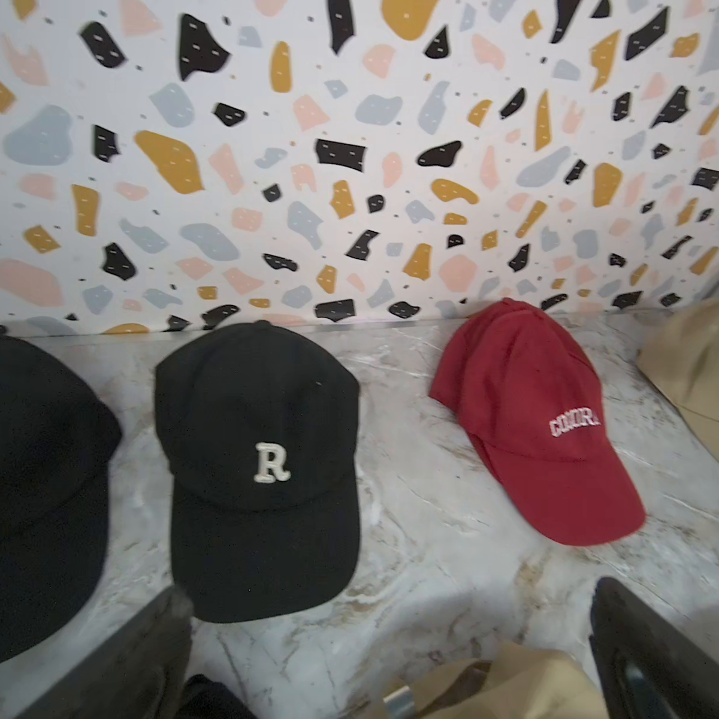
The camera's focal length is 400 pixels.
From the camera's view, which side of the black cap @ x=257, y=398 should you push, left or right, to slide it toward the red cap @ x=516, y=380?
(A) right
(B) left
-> B
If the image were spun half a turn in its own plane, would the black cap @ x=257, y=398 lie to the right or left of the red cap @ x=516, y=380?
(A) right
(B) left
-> A
